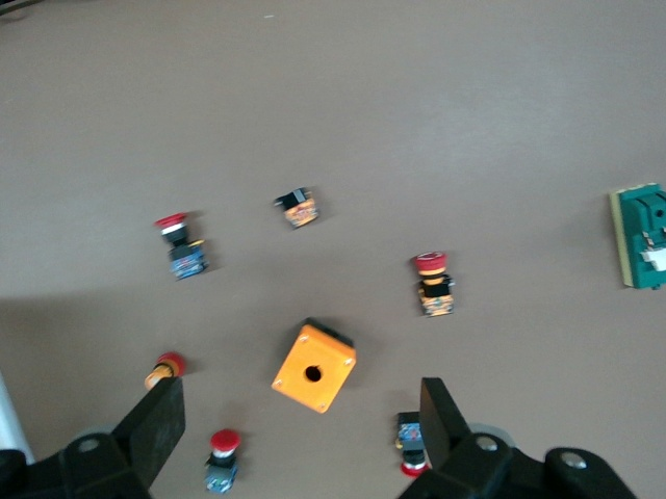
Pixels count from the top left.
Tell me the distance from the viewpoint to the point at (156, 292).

53.0 cm.

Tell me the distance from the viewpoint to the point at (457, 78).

47.1 cm.

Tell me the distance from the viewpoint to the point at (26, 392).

56.3 cm.

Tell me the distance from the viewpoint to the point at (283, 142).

49.1 cm.

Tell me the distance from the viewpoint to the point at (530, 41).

46.1 cm.

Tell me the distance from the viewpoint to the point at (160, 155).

50.0 cm.

